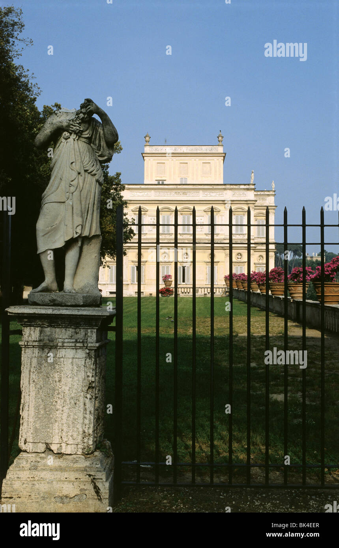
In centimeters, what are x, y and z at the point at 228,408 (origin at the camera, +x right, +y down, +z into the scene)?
(46, 104, 328)

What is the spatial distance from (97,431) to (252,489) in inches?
48.8

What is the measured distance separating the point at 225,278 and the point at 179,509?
26.4 m

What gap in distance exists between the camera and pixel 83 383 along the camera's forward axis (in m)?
2.89

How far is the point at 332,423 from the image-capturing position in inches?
179

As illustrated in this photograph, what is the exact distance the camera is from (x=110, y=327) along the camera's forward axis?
10.1 feet

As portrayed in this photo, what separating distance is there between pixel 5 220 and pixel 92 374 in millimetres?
1255

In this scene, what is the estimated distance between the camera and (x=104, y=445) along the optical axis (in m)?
2.99

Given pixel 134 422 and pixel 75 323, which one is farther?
pixel 134 422

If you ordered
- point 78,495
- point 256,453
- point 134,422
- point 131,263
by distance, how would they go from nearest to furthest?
point 78,495 < point 256,453 < point 134,422 < point 131,263

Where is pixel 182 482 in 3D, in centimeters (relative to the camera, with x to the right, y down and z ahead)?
(10, 159, 326)

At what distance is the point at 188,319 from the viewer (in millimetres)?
14047

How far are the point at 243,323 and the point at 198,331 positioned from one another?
6.73 feet

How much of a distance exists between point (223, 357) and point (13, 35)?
10.5 m

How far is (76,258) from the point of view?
3068mm

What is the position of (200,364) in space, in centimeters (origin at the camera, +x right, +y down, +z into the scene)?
(54, 158, 744)

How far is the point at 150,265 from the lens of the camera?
3722 centimetres

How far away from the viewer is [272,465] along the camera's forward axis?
3045 millimetres

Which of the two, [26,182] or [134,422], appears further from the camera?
[26,182]

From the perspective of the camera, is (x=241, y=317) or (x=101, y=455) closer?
(x=101, y=455)

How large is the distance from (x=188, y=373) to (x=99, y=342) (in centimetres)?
405

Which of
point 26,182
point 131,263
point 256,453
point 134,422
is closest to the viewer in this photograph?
point 256,453
